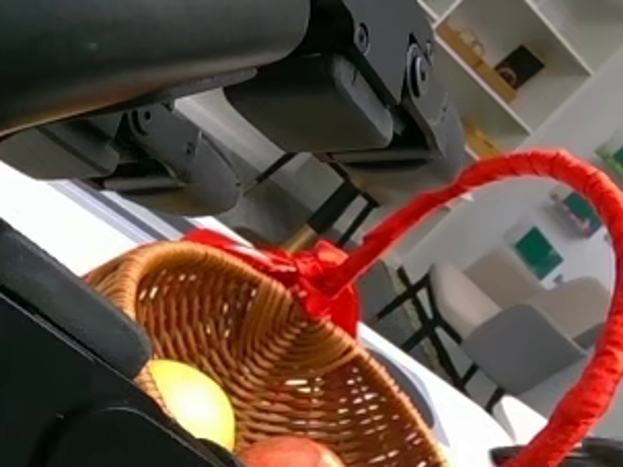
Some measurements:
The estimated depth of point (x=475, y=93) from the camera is 4.032 m.
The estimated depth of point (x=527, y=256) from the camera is 3.657 m.
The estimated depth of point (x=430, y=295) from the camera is 3.116 m.
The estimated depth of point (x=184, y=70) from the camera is 0.081 m.
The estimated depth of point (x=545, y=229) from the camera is 3.648 m.
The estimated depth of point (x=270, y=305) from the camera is 0.364 m.
